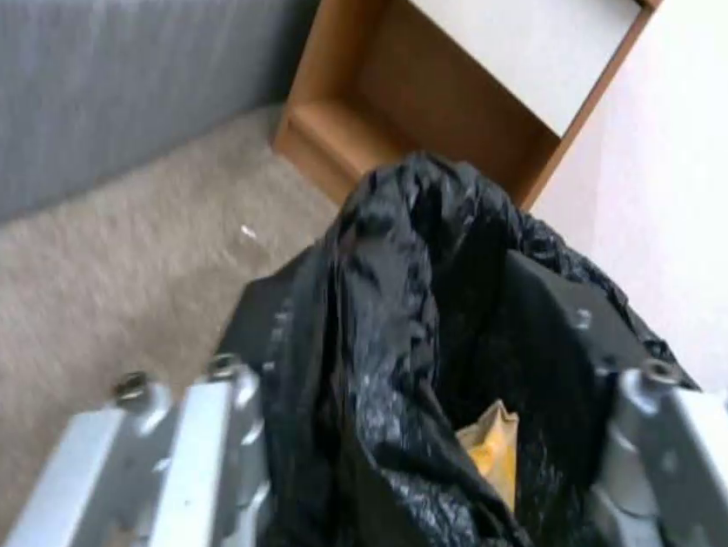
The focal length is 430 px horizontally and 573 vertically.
- From this vantage point, how far off is the spot at (637, 201), in m? Answer in a sentence.
- The z-distance from the camera to the spot at (637, 201) is 0.857 m.
- The spot at (672, 327) is further than the spot at (129, 0) by how much, in m? Answer in a sentence.
- The spot at (672, 327) is farther from the camera than the spot at (129, 0) by 0.497 m.
- What's the z-distance of the spot at (31, 206) from the camera, in m? Answer in a sentence.
- Seen from the camera, the spot at (31, 206) lies at a depth of 0.422 m.
- Quick one: depth of the spot at (359, 79), in m? Answer in a sentence.
- The estimated depth of the spot at (359, 79) from the camera is 0.948 m.
- Guess how far the spot at (89, 304) is from the lens. In m, please. Answer in a sentence.
- The spot at (89, 304) is at a depth of 0.408 m.
- Straight-line distance, the spot at (672, 327) to the spot at (290, 50), in m? Answer in a sentence.
- The straight-line distance between the spot at (672, 327) and the spot at (290, 50) is 0.912 m.
